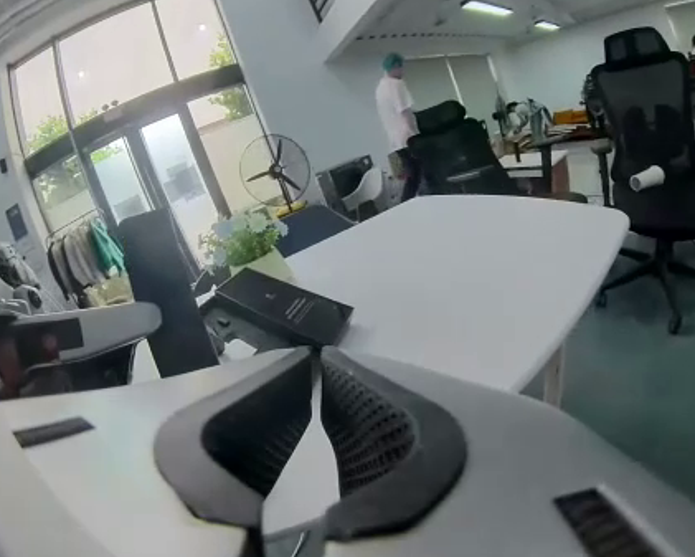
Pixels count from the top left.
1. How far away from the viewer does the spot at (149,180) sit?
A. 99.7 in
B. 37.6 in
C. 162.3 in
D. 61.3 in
A.
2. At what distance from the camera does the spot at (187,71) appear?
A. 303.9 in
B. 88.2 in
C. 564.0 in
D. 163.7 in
B.
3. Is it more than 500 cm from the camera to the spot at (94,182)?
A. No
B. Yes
A.
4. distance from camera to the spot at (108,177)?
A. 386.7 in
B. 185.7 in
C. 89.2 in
C.
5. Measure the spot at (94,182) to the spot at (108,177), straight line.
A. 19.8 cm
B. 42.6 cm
A.
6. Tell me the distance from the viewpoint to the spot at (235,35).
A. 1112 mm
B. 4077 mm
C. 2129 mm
C.
